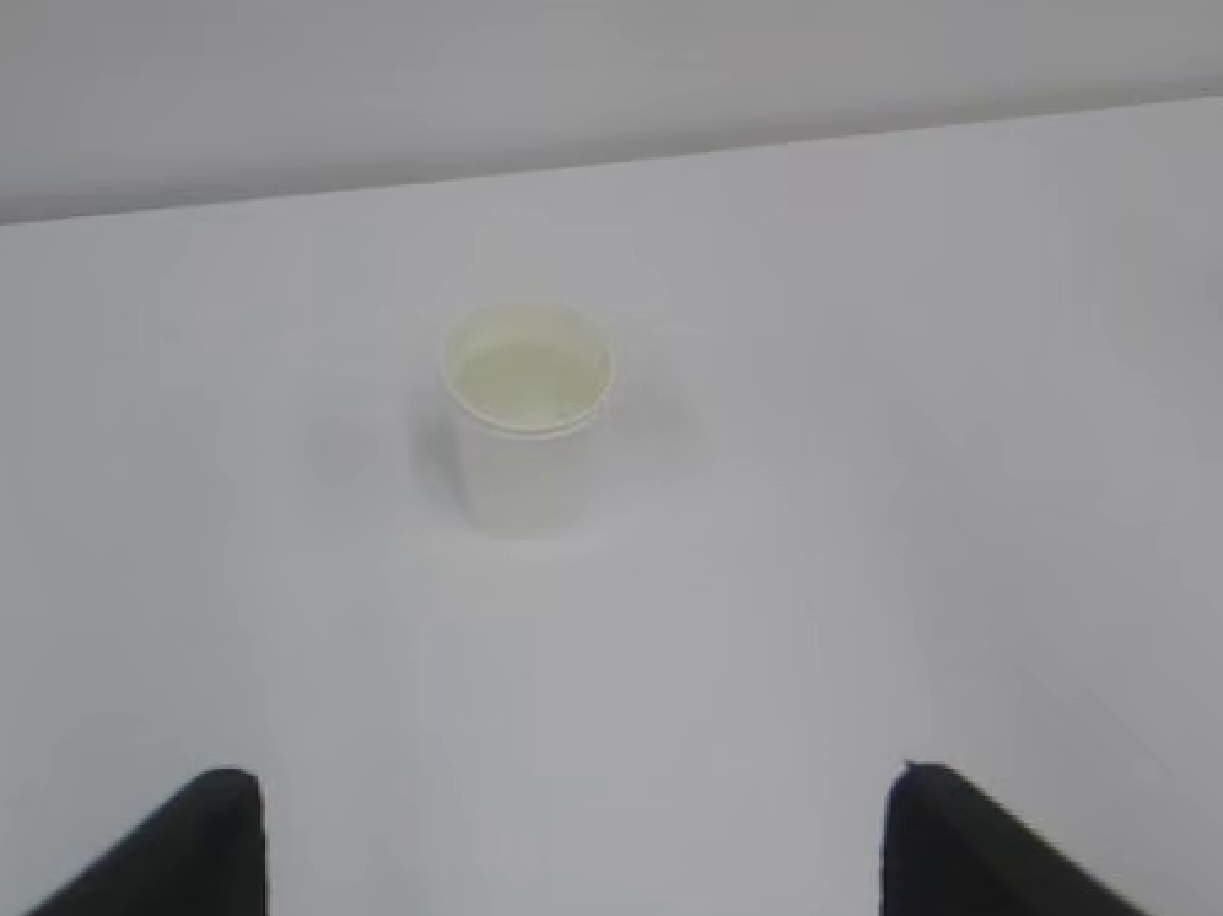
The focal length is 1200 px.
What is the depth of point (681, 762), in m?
0.46
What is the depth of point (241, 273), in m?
0.63
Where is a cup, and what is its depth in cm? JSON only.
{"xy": [529, 369], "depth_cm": 51.0}
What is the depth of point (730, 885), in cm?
43.1
